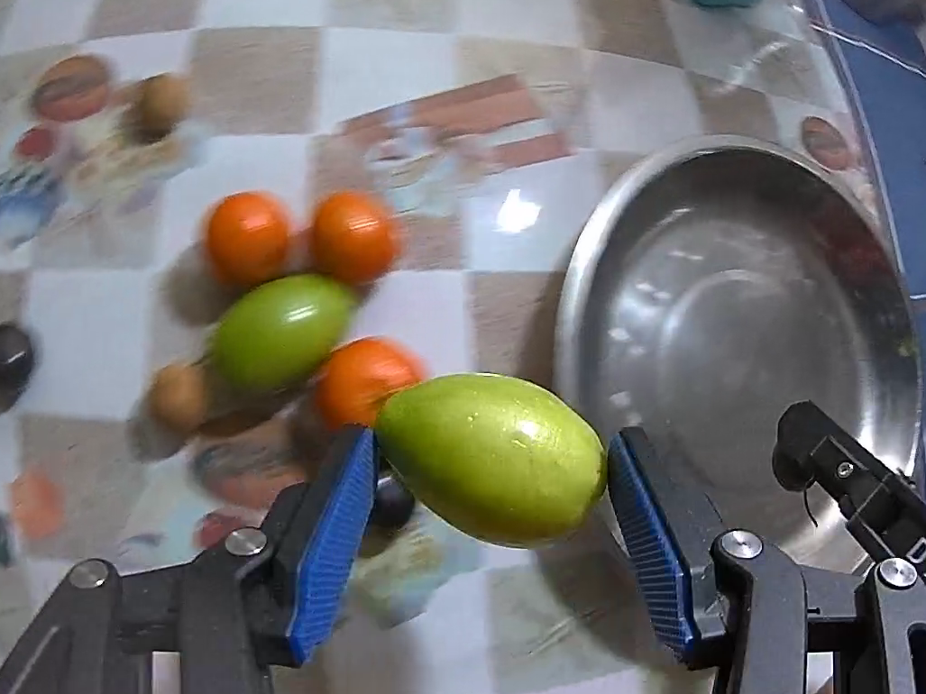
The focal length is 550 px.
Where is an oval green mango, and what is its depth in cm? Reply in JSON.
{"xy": [493, 457], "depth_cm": 10.6}
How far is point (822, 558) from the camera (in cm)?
22.2
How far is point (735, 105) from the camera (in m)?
0.295
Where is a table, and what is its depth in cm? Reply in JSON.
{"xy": [386, 88], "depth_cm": 24.2}
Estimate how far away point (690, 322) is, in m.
0.252
